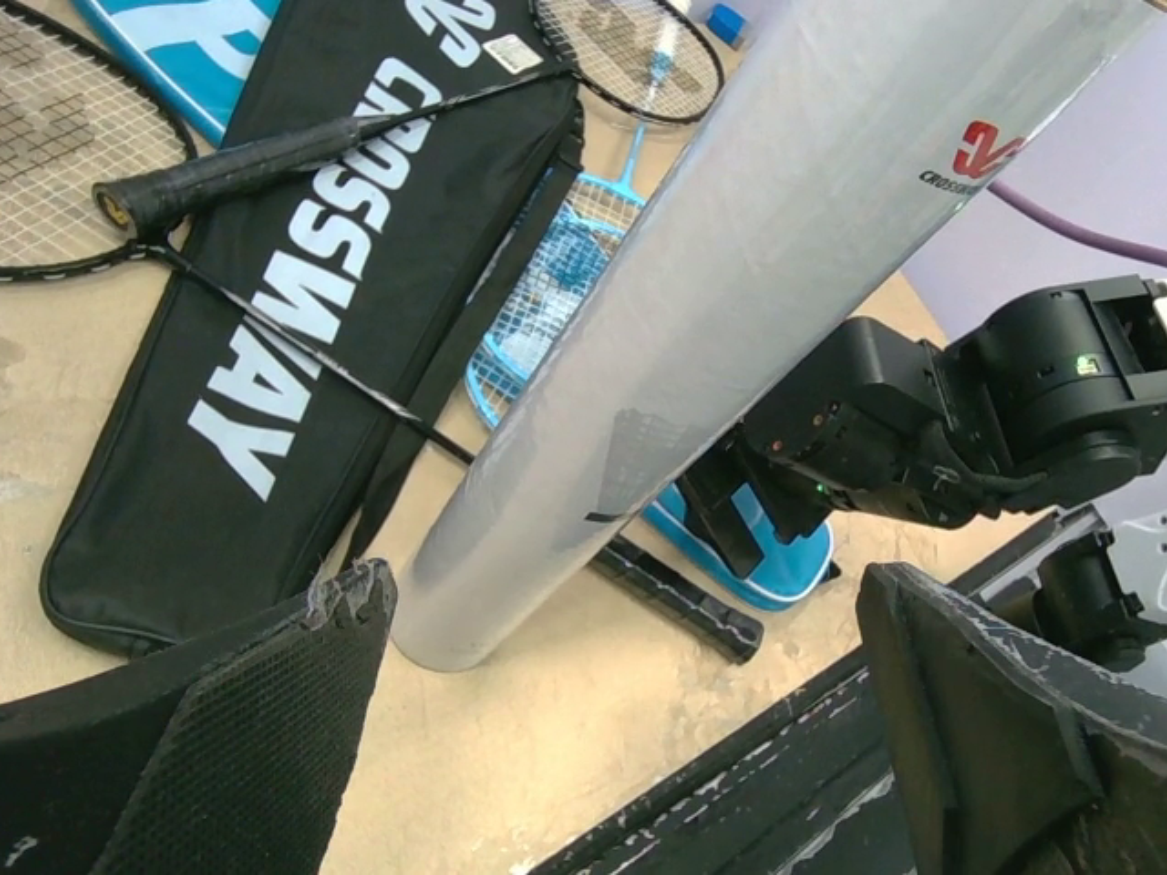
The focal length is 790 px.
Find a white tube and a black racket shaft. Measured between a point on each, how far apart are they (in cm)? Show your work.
White tube: pixel (815, 183), depth ≈ 17.2 cm
Black racket shaft: pixel (143, 201), depth ≈ 40.3 cm
Offset in the image plane ≈ 31.8 cm
Depth offset = 40.3 − 17.2 = 23.1 cm
Distance = √(offset in the image plane² + depth offset²) = √(31.8² + 23.1²) = 39.3 cm
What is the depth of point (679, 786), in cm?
43.5
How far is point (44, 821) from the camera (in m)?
0.067
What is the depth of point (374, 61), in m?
0.571
